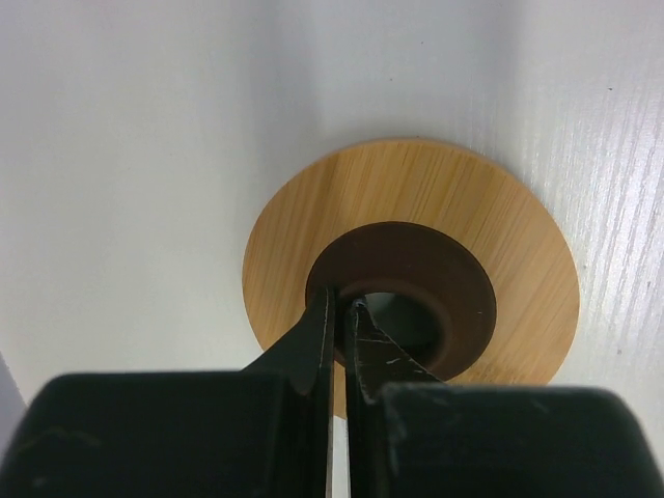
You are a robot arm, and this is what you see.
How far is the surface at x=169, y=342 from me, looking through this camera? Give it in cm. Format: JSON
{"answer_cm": 18.8}

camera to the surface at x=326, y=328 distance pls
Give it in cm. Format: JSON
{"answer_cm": 10.4}

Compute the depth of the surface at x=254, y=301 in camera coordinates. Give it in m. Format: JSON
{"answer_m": 0.156}

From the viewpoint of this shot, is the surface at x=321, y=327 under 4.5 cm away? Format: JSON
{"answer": false}

